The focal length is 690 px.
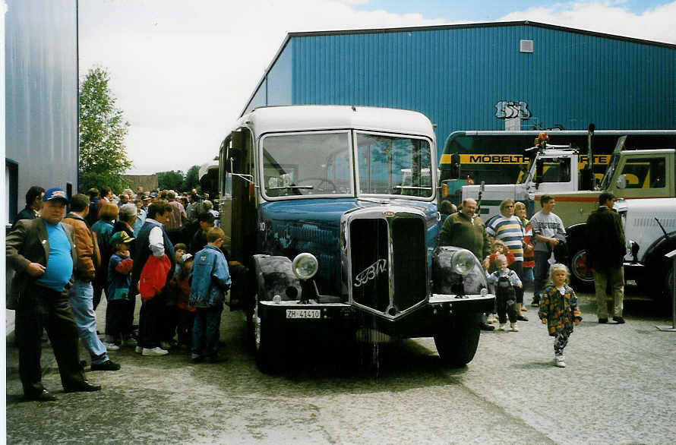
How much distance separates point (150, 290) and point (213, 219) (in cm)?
126

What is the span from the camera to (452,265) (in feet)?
21.7

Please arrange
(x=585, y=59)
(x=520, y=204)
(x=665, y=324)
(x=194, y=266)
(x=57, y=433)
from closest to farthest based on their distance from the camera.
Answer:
(x=57, y=433) < (x=194, y=266) < (x=665, y=324) < (x=520, y=204) < (x=585, y=59)

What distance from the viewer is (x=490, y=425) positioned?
4930mm

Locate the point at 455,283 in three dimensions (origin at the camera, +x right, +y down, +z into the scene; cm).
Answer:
(111, 58, 656)

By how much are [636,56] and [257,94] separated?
15.6 m

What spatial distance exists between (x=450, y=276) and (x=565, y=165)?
31.5 feet

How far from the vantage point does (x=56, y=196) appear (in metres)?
5.39

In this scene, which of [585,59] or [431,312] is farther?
[585,59]

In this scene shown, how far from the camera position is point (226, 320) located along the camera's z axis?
393 inches

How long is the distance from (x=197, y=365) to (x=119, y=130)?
246cm

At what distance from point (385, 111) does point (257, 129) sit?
1.48 metres

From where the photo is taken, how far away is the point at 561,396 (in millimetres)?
5742

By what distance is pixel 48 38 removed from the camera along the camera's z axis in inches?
256

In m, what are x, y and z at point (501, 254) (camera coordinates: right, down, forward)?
(2.15, 0.42, 9.11)

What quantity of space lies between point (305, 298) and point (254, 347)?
1752 millimetres

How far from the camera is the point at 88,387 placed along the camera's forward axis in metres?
5.74

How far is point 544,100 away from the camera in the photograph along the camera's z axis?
23.6 meters

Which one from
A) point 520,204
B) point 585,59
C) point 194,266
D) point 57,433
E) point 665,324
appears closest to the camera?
point 57,433

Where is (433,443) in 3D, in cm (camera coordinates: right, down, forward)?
(62, 144, 453)

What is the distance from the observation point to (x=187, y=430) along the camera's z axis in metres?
4.78

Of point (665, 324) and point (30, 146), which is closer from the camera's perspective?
point (30, 146)

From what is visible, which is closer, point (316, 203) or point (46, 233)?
point (46, 233)
